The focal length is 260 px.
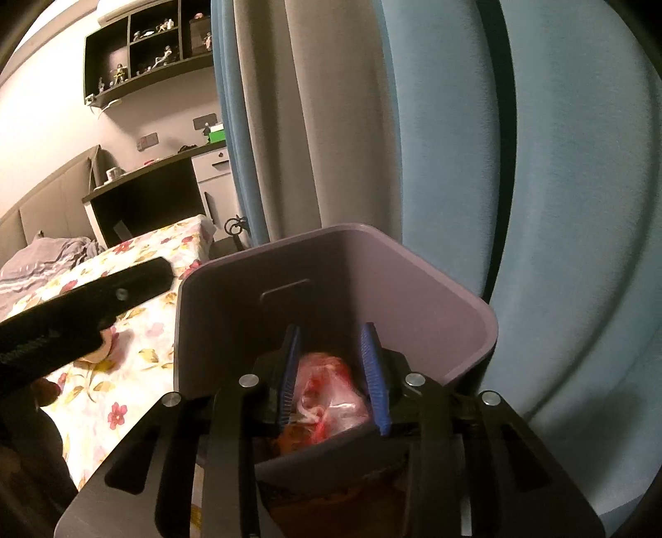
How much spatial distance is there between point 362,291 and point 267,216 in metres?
0.218

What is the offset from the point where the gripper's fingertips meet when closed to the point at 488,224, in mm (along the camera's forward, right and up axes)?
(28, 114, 70)

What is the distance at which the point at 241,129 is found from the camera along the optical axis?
1.418ft

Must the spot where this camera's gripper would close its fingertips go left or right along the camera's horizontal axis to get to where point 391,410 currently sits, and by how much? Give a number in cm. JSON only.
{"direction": "right", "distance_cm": 1.8}

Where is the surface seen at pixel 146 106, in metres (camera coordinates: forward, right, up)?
(1.193, -1.305, 1.177)

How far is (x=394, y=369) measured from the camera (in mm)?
84

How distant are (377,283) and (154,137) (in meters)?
1.940

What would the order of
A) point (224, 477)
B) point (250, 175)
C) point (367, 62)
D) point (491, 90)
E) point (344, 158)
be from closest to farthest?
point (224, 477) < point (491, 90) < point (367, 62) < point (344, 158) < point (250, 175)

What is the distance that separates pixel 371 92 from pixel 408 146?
9.1cm

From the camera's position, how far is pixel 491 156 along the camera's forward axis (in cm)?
13.3

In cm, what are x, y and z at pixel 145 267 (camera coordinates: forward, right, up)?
(10.3, -9.1, 0.2)

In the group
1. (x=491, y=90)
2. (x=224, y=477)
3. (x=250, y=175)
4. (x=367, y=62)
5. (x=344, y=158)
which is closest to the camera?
(x=224, y=477)

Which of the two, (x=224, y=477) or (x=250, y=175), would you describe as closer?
(x=224, y=477)

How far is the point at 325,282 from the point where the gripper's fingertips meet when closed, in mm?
216

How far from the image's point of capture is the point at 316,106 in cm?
26.6

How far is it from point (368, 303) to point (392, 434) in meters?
0.285

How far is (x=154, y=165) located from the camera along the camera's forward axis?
104.8 centimetres

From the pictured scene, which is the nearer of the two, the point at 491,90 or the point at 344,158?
the point at 491,90

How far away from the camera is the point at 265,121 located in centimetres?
33.8

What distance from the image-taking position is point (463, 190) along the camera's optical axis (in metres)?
0.164

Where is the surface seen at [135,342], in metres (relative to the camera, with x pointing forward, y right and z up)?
(0.228, -0.227, -0.084)

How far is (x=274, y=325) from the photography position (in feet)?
1.117

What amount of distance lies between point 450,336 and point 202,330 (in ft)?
0.772

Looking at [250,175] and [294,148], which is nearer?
[294,148]

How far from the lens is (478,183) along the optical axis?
0.149 m

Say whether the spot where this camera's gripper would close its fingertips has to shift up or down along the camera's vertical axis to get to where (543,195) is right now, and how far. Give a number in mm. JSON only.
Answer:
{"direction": "up", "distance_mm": 75}

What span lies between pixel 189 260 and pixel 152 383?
23.8 centimetres
